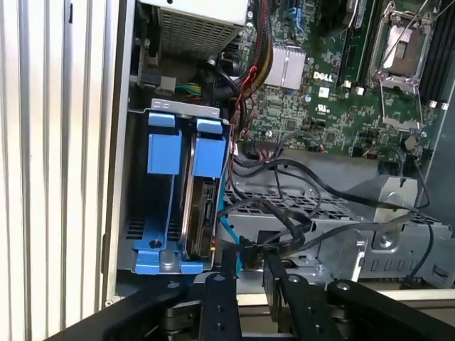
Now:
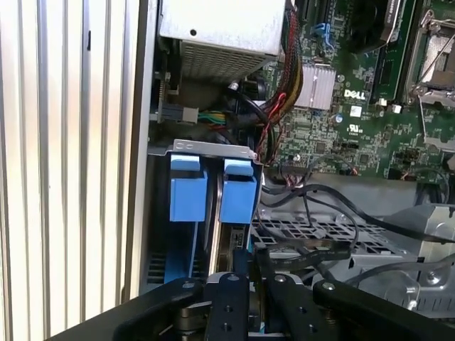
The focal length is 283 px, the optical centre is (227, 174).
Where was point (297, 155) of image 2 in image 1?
[269, 131]
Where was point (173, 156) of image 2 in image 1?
[150, 113]
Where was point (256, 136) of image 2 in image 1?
[230, 109]
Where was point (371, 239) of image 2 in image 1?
[334, 209]
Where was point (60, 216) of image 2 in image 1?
[41, 184]
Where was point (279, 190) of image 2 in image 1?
[251, 163]
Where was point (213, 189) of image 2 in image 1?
[188, 149]
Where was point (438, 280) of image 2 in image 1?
[389, 243]
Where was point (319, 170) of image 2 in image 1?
[289, 146]
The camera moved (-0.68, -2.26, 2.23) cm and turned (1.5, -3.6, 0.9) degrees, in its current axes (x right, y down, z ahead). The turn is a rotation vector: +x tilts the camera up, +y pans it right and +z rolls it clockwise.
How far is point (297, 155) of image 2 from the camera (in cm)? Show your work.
In image 1: (269, 131)
Lens distortion: small
Without the rotation = (269, 131) rotated by (-1.5, 3.6, -0.9) degrees = (287, 137)
Disparity in y = 137 - 155 = -18 px
Pixels from centre = 137 - 174 = -37 px
Depth = (focal length × move down - pixels from centre × move ahead) / disparity = (283 × (-2.26) - (-37) × 2.23) / (-18) = (-639.58 - (-82.51)) / (-18) = -557.07 / (-18) = 30.9 cm
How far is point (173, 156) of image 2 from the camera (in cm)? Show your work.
In image 1: (150, 113)
Lens distortion: small
Without the rotation = (150, 113) rotated by (-1.5, 3.6, -0.9) degrees = (168, 123)
Disparity in y = 123 - 156 = -33 px
Pixels from centre = 123 - 174 = -51 px
Depth = (focal length × move down - pixels from centre × move ahead) / disparity = (283 × (-2.26) - (-51) × 2.23) / (-33) = (-639.58 - (-113.73)) / (-33) = -525.85 / (-33) = 15.9 cm
